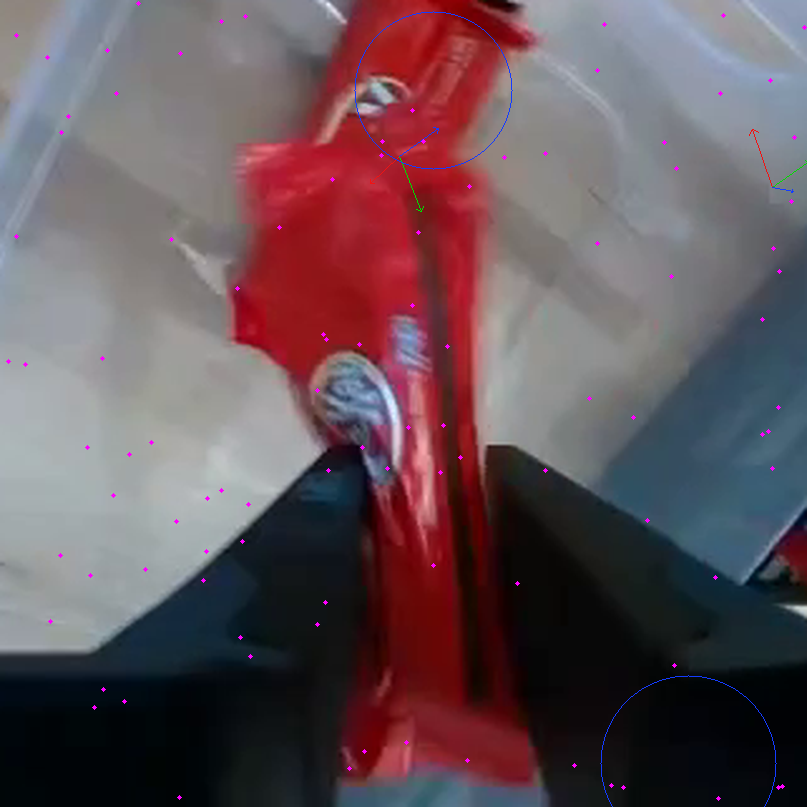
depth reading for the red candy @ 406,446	0.091 m
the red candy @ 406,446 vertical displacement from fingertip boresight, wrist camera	up: 0.015 m
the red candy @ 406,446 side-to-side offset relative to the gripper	left: 0.006 m
